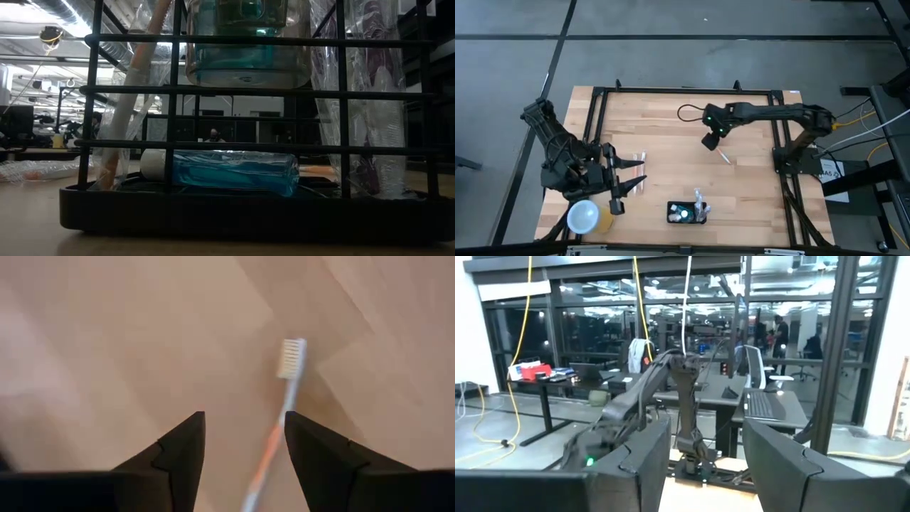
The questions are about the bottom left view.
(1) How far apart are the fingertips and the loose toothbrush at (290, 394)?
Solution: ~7.6cm
